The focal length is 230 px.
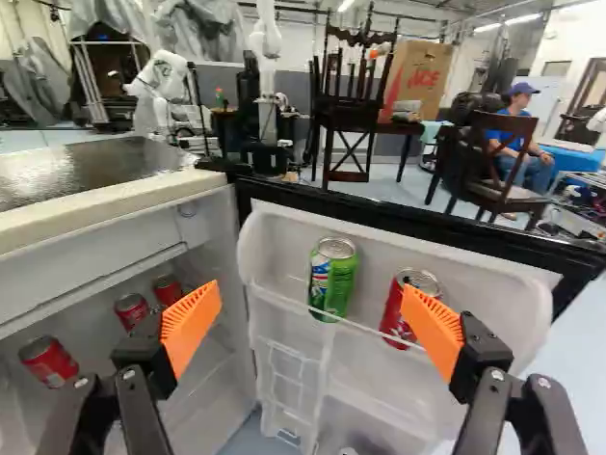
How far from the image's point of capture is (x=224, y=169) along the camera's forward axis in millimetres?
375

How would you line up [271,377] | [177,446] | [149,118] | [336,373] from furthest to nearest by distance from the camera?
[149,118] → [177,446] → [271,377] → [336,373]

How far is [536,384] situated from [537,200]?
194.2 cm

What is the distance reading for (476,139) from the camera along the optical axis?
1.460 meters

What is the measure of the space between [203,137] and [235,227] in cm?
213.8

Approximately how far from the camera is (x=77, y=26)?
10.936ft

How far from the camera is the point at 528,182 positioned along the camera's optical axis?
85.33 inches

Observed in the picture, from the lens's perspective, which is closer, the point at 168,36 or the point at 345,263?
the point at 345,263

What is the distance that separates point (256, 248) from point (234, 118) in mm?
2582

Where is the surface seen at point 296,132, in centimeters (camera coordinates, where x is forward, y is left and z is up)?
(292.7, 7.7, 117.6)

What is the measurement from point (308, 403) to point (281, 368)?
105 millimetres

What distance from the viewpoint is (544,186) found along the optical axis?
206.0 centimetres

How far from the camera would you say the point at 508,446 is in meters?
0.636

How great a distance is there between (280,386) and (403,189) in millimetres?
2648

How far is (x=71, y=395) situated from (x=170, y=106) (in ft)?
8.493

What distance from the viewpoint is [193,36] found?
297.5cm

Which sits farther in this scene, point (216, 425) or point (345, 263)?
point (216, 425)

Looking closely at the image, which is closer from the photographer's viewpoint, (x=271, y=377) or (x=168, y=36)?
(x=271, y=377)

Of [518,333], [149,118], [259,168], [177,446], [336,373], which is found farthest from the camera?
[149,118]

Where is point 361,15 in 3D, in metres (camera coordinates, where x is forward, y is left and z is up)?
(5.938, -1.508, 5.395)

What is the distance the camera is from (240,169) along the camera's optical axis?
37.8cm

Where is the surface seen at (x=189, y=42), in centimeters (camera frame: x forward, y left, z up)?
(295.7, 139.8, 227.3)

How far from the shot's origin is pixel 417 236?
0.249 meters
